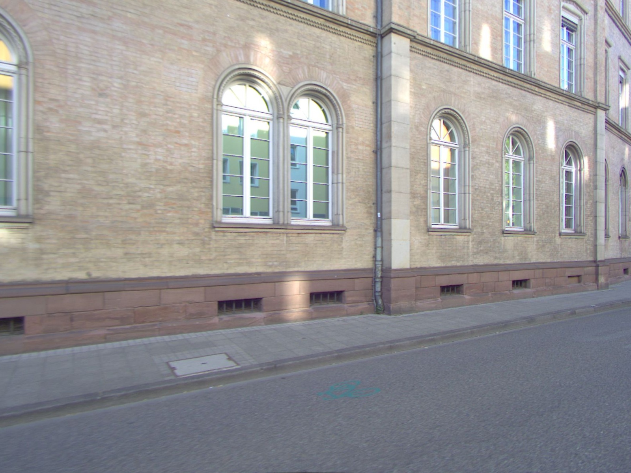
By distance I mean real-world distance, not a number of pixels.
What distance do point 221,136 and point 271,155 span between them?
1.08 m

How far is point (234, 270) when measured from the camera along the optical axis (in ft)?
22.6

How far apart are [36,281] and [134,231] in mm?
1422

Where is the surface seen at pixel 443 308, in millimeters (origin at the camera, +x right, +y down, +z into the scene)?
(2791, 1513, 8517)

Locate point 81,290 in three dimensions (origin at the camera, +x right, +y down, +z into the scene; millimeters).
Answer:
(-3401, 751, 5586)

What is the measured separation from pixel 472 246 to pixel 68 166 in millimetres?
8854

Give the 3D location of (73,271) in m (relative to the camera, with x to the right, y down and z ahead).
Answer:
(-3.55, 0.50, 5.63)

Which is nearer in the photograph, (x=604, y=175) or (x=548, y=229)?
(x=548, y=229)

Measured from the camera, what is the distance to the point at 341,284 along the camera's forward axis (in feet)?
26.4

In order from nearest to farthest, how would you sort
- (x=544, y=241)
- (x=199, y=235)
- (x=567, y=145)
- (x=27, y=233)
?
(x=27, y=233)
(x=199, y=235)
(x=544, y=241)
(x=567, y=145)

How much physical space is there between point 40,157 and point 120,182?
1054 millimetres

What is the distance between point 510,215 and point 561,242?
2045mm

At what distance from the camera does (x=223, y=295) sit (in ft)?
22.9

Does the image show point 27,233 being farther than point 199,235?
No

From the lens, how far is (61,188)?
5541mm

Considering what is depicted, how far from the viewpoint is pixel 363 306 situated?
8.29 metres

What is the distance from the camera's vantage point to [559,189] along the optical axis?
12.7 m

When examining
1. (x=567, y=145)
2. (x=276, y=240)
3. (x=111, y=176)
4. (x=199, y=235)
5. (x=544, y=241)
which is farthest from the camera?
(x=567, y=145)

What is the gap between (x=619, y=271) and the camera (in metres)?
16.3

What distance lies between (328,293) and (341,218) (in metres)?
1.54

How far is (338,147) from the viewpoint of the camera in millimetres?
8095

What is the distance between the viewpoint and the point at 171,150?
6348 millimetres
